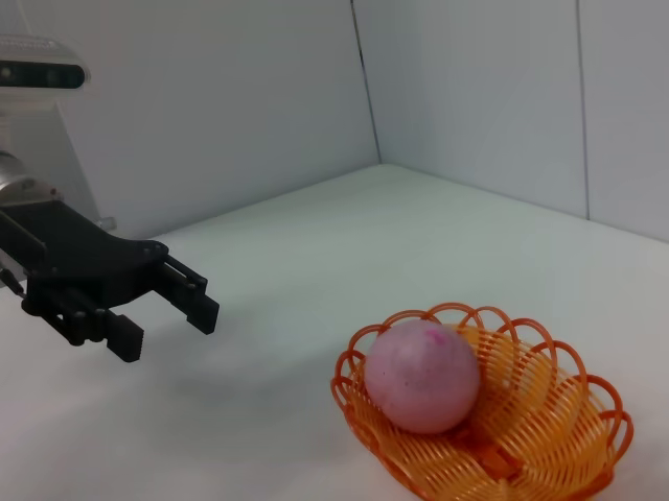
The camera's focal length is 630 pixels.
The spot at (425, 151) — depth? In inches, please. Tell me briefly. Its depth is about 32.0 inches.
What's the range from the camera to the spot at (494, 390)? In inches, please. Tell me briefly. Looks like 14.6 inches.
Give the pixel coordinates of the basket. (523, 438)
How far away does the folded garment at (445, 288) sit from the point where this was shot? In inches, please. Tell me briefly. I can't see the folded garment here.
